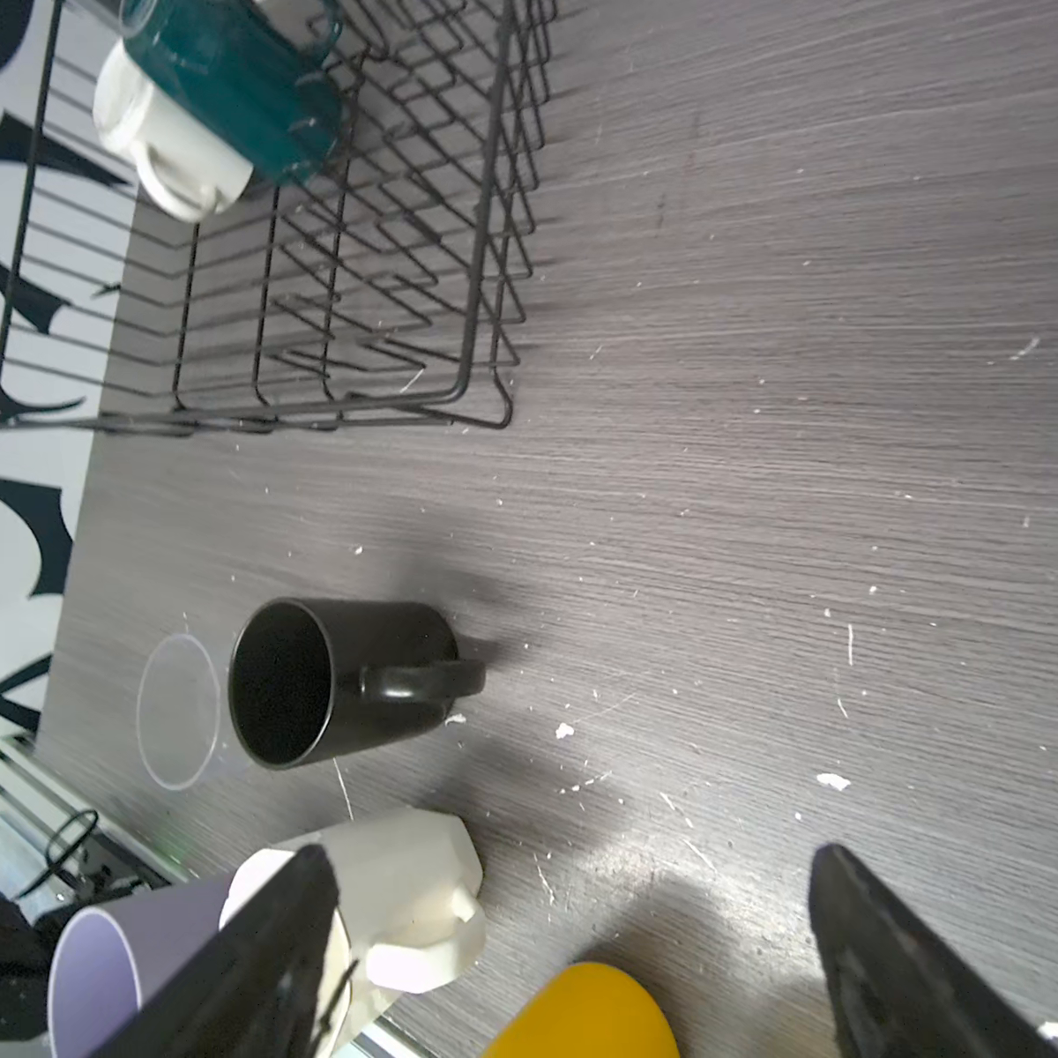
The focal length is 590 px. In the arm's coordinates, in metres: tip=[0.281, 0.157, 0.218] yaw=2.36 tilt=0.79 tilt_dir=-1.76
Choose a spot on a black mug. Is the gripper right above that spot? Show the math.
Black mug: pixel (350, 677)
Spot straight below the gripper: (814, 726)
Error right in the picture ≈ -0.197 m
Error up in the picture ≈ 0.018 m
Picture right, in the arm's axes = (cos(yaw), sin(yaw)) = (cos(2.36), sin(2.36)) = (-0.710, 0.704)
Picture up, in the arm's axes = (-sin(yaw), cos(yaw)) = (-0.704, -0.710)
Move = error right × picture right + error up × picture up = -0.197 × (-0.710, 0.704) + 0.018 × (-0.704, -0.710) = (0.127, -0.151) m
Target = tip + move = (0.281, 0.157) + (0.127, -0.151) = (0.408, 0.006) m
Distance to move = √(0.127² + (-0.151)²) = 0.197 m
Lined up (within 0.02 m)? 0.197 ≥ 0.02, so no
